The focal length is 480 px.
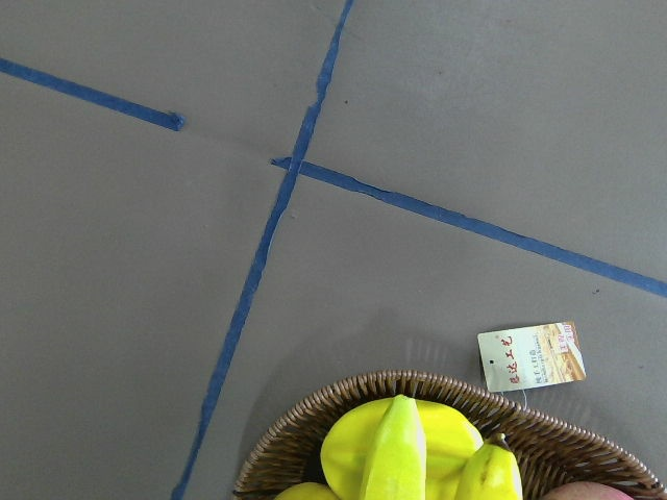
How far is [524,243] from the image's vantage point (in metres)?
0.358

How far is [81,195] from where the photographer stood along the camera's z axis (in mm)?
361

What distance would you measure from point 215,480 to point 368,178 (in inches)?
9.84

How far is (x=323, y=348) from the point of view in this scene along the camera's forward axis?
356 mm

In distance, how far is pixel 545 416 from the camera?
12.18 inches

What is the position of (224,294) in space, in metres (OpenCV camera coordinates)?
(-0.082, 0.034, 0.358)

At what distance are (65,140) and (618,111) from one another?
417 mm

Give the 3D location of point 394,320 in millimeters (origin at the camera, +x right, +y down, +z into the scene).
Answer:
(44, 53, 357)

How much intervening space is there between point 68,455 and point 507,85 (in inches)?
16.81

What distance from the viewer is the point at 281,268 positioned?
1.176 ft

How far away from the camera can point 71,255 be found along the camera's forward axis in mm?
360

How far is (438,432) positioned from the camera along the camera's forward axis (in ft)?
0.962

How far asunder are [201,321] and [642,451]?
33.9 centimetres

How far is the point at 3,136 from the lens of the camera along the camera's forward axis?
362 mm

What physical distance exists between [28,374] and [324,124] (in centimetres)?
28.9

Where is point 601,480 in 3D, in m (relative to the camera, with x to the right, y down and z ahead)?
(0.183, 0.159, 0.329)

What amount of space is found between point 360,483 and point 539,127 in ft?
0.914

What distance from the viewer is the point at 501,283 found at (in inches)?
14.07
